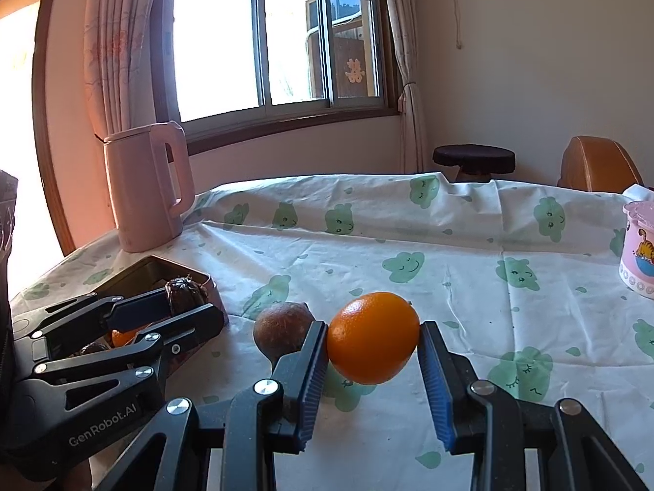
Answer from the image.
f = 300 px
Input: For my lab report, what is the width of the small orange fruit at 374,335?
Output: My estimate is 37 millimetres.
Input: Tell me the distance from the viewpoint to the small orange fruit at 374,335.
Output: The depth is 105 millimetres.
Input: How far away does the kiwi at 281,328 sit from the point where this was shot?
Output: Roughly 190 millimetres.
